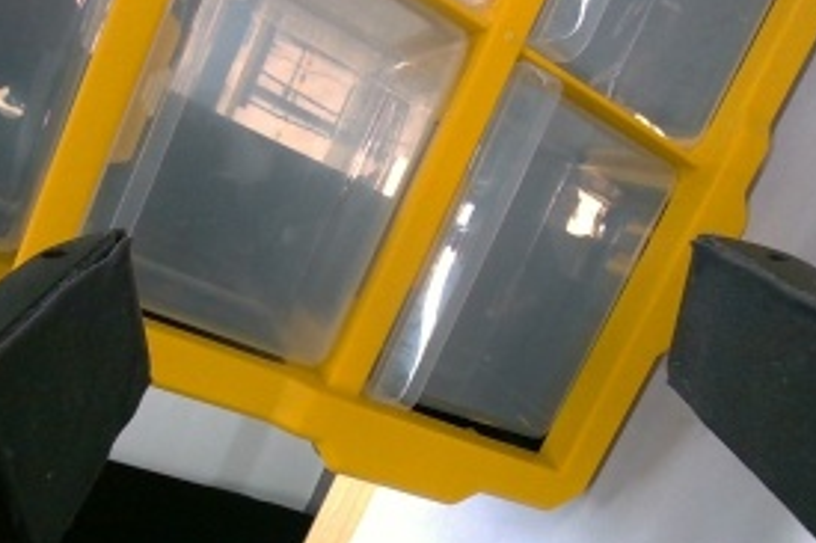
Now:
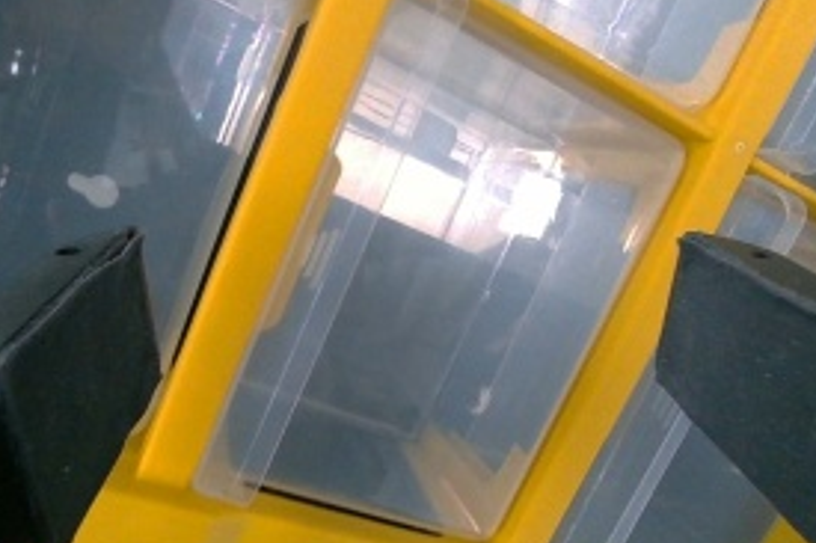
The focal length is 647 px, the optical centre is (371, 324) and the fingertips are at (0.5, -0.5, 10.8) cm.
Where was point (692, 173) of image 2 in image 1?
[473, 59]
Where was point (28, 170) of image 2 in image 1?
out of view
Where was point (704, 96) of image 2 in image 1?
out of view
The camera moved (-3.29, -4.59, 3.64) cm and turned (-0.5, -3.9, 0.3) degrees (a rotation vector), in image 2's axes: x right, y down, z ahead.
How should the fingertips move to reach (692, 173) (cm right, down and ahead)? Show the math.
Same point in image 1: (473, 59)
Lens distortion: small
Without the rotation = (473, 59) rotated by (0.5, 3.9, -0.3) degrees = (518, 48)
Shift in x = 518 − 692 = -174 px
Pixels from centre = 518 − 371 = 147 px
Depth = (focal length × move right − pixels from centre × move ahead) ÷ shift = (647 × (-3.29) − 147 × 3.64) ÷ (-174) = (-2128.63 − 535.08) ÷ (-174) = -2663.71 ÷ (-174) = 15.3 cm
Right of the camera = (x − centre x) × depth ÷ focal length = (692 − 371) × 15.3 ÷ 647 = 7.6 cm
Down from the camera = (y − centre y) × depth ÷ focal length = (173 − 324) × 15.3 ÷ 647 = -3.6 cm
From the fingertips = (right, down, depth) − fingertips = (7.6, -3.6, 15.3) − (0.5, -0.5, 10.8) = (7.1, -3.1, 4.5) cm
If I closed now, would that point be between the fingertips? no
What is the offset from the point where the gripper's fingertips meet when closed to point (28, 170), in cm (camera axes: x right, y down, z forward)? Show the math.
Same point in image 1: out of view, so can't triangulate
Estimated depth ≈ 12.4 cm
Right of the camera = (x − centre x) × depth ÷ focal length = (28 − 371) × 12.4 ÷ 647 = -6.6 cm
Down from the camera = (y − centre y) × depth ÷ focal length = (170 − 324) × 12.4 ÷ 647 = -3.0 cm
From the fingertips = (right, down, depth) − fingertips = (-6.6, -3.0, 12.4) − (0.5, -0.5, 10.8) = (-7.1, -2.5, 1.6) cm
If I closed now, would that point be between the fingertips? no
